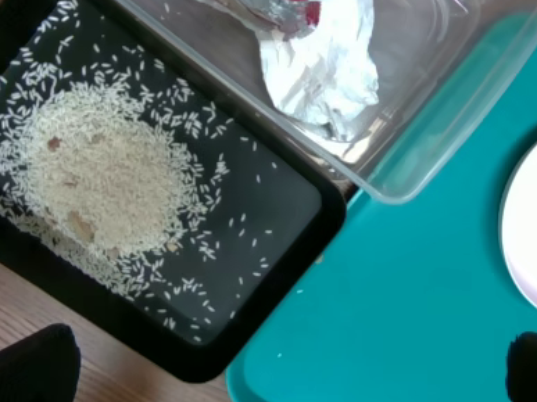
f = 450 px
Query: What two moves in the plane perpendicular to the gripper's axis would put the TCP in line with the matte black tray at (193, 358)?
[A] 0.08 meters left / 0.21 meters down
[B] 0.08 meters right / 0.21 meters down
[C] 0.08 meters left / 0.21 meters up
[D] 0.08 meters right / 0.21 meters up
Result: [A]
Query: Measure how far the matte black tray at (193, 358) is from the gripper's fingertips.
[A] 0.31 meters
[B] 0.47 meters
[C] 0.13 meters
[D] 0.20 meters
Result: [A]
